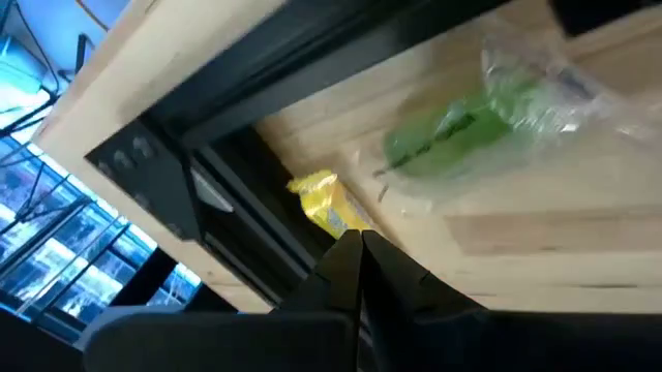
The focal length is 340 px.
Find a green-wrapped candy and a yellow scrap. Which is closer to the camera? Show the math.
Green-wrapped candy: pixel (450, 128), depth ≈ 9.2 cm
Yellow scrap: pixel (326, 202), depth ≈ 12.5 cm
Comparison: 9.2 < 12.5
Closer to the camera: green-wrapped candy
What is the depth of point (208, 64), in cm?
8.9
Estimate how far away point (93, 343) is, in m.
0.04
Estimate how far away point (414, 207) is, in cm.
12.5
